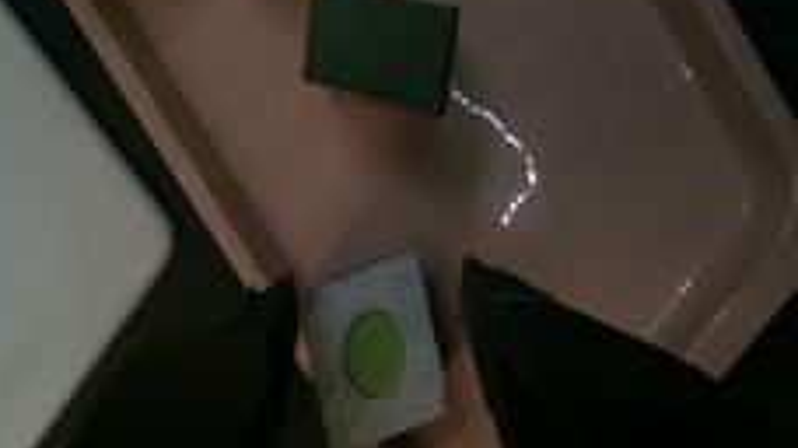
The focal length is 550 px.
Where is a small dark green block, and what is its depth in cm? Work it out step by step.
Location: (372, 43)
Opposite edges: (309, 28), (449, 61)
Apparent span = sqrt((449 - 309)**2 + (61 - 28)**2) = 144 px
Physical span ~ 3.5 cm
Distance from the camera = focal length * physical span / apparent span = 550 * 3.5 / 144 = 13.4 cm
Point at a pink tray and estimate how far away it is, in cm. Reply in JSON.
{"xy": [614, 138], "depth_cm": 16.7}
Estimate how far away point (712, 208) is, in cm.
16.7
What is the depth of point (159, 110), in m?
0.167
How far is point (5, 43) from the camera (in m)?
0.177
